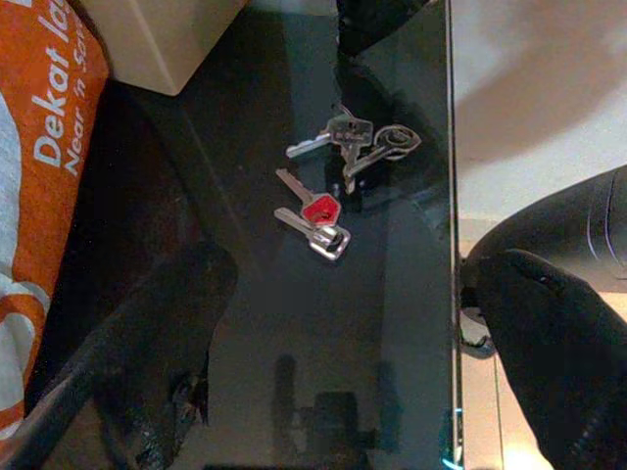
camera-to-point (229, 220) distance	23.3 cm
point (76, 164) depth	22.1 cm
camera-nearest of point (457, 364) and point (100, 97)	Point (457, 364)
